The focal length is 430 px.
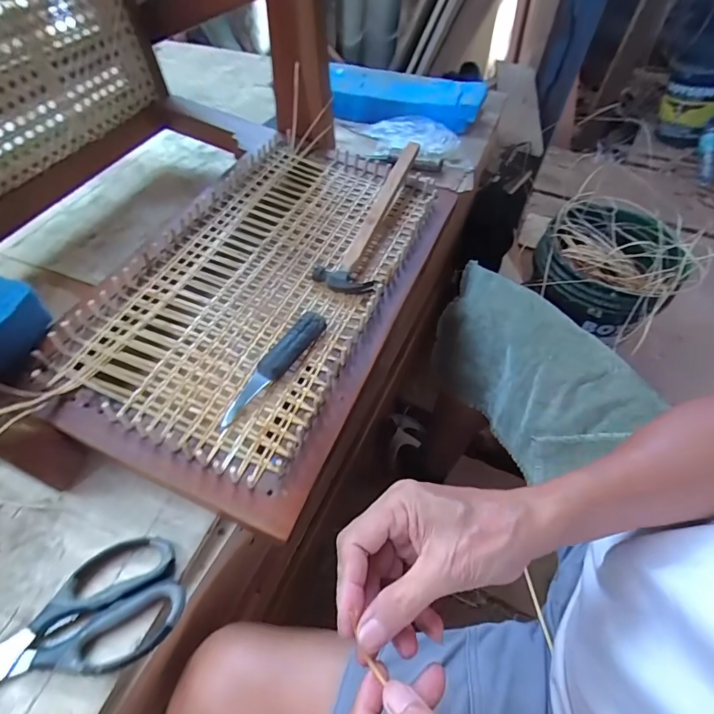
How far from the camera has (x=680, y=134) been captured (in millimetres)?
2173

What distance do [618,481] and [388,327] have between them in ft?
0.83

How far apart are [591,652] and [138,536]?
36.9cm

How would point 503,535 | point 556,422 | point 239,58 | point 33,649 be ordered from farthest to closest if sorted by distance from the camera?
point 239,58 > point 556,422 > point 33,649 > point 503,535

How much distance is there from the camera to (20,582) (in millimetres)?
337

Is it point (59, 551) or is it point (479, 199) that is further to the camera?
point (479, 199)

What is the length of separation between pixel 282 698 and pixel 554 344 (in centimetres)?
45.4

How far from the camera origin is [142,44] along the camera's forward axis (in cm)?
60.8

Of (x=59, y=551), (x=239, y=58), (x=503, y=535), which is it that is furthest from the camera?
(x=239, y=58)

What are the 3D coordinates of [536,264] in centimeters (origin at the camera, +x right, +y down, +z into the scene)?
(41.2, -21.1, 98.0)

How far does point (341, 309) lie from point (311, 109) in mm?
338

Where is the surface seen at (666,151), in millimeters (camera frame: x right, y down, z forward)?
(1504, -1000, 2076)

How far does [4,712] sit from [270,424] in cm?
25.8

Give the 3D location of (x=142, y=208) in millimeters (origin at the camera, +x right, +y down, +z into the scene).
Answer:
(-320, -222, 637)

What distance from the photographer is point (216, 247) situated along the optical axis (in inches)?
19.53

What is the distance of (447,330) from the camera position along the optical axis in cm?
64.3

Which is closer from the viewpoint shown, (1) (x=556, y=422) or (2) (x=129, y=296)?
(2) (x=129, y=296)

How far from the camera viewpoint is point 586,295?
900mm

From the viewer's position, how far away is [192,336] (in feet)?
1.40

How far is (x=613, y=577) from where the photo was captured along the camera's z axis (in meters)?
0.34

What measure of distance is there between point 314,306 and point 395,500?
258 millimetres

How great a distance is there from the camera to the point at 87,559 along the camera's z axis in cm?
34.6

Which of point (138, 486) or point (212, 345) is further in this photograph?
point (212, 345)
